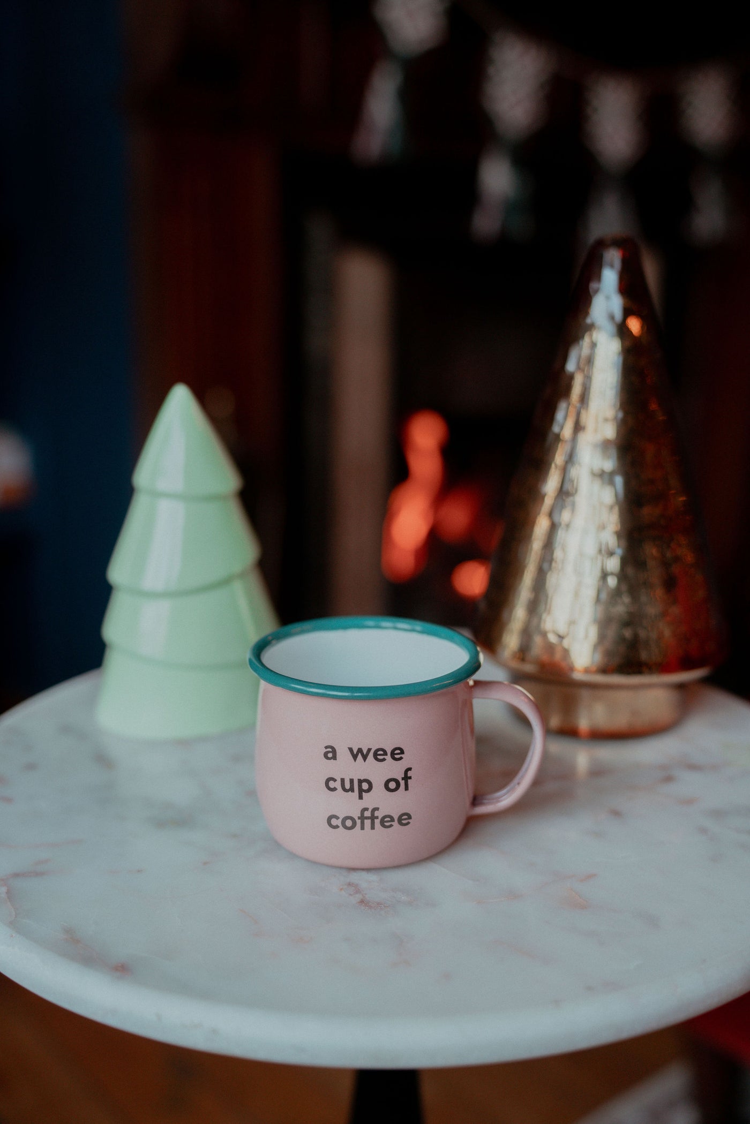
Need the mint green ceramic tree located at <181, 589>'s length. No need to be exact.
About 0.15 m
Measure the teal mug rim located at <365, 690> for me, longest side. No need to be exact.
About 0.08 m
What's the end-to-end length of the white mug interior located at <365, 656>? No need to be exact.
About 0.08 m
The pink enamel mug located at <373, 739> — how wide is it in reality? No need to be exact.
About 0.10 m
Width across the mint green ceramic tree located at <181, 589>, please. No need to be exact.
About 0.07 m
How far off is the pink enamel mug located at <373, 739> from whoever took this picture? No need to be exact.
About 0.43 m
